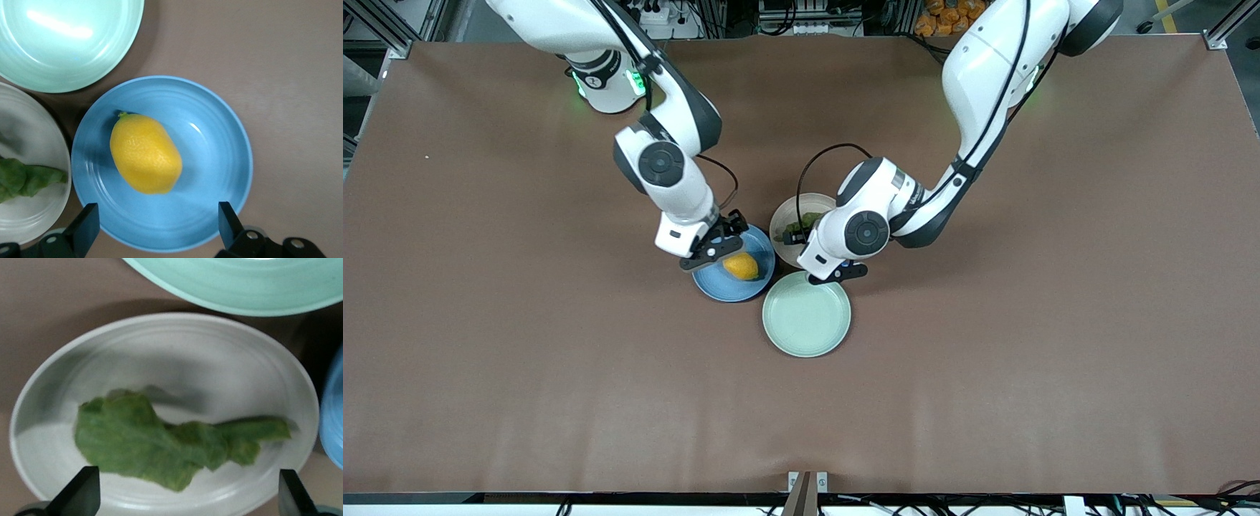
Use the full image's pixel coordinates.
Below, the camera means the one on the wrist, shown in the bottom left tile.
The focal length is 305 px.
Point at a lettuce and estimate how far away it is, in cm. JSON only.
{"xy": [160, 444], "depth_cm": 20.3}
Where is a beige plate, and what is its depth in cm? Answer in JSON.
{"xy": [50, 404], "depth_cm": 18.3}
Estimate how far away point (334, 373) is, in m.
0.185
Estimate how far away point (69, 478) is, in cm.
21.3
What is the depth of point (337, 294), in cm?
15.9
